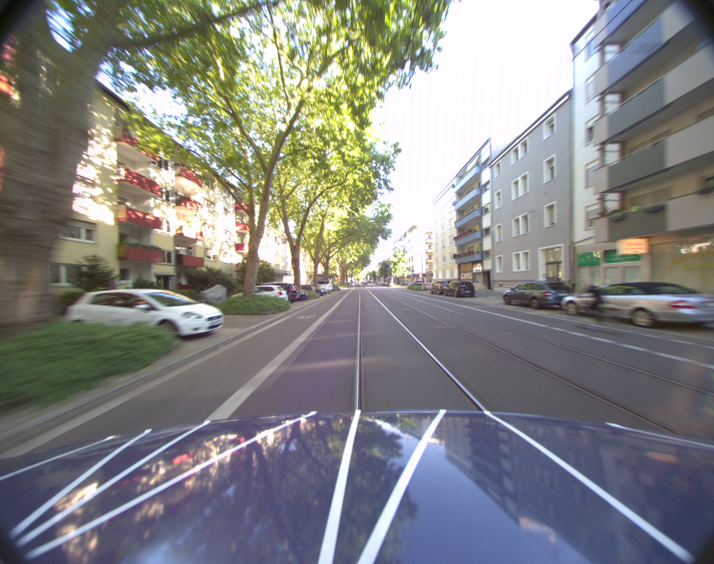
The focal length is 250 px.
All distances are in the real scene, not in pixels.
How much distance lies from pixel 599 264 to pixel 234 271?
36.8 metres

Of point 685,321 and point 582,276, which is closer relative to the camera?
point 685,321

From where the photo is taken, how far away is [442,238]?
45.8 meters

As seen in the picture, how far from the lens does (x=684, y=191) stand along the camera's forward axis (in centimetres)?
1156

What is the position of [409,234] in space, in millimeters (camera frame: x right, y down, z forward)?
(15505, -15078, 75725)

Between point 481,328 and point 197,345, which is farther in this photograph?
point 481,328

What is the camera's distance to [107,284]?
14003mm

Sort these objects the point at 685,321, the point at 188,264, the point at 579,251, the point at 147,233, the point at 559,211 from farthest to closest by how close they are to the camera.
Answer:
the point at 188,264 > the point at 147,233 > the point at 559,211 > the point at 579,251 > the point at 685,321

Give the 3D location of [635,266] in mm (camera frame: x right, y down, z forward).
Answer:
(15243, -1031, 13792)

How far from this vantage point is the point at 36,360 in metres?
3.83

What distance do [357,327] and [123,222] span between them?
63.6 ft

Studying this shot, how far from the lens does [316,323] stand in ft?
34.1

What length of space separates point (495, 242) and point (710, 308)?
22.0 m

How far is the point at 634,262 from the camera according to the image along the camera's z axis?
1376cm

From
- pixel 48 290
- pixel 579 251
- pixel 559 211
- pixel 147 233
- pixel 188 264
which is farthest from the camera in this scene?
pixel 188 264

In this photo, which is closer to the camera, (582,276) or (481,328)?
(481,328)

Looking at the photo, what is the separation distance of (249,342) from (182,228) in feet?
69.7

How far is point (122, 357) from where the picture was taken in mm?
4832

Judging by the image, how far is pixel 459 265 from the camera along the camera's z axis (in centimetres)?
3820

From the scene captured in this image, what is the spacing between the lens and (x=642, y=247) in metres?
13.1

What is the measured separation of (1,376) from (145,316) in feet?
11.7

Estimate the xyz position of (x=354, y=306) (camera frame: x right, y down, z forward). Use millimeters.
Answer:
(-244, 1409, 16224)

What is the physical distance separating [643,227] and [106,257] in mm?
30890
